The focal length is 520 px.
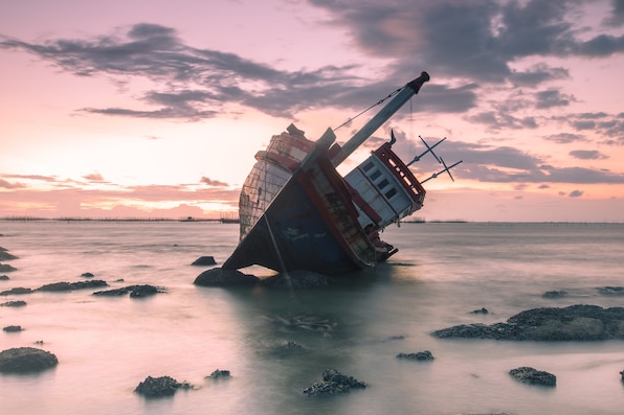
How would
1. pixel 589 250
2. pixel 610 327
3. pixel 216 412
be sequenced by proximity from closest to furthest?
1. pixel 216 412
2. pixel 610 327
3. pixel 589 250

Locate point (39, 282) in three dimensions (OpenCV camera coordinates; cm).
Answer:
(-1585, 438, 2992)

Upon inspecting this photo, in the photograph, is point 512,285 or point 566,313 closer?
point 566,313

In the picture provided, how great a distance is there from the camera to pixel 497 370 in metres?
12.1

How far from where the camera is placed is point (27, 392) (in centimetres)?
1073

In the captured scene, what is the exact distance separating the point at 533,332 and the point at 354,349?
5.41 meters

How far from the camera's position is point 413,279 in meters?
32.6

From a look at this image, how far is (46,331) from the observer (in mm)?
16426

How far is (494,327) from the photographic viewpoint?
16.0 meters

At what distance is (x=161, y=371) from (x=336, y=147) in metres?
16.3

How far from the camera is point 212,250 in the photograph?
62.2 m

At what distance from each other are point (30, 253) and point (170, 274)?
97.3 feet

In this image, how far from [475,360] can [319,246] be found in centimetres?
1285

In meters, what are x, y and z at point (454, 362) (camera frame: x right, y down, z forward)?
(3.57, 3.87, 12.91)

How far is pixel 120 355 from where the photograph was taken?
13.8 metres

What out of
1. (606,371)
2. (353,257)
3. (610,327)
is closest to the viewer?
(606,371)

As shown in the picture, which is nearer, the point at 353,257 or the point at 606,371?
the point at 606,371

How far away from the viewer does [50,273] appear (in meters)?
35.4

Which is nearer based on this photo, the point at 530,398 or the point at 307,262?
the point at 530,398

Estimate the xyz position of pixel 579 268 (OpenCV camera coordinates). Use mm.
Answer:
(21726, 4936, 42029)

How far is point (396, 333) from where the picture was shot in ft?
54.4

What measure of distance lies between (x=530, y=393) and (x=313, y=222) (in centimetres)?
1426

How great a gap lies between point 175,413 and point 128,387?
2128mm
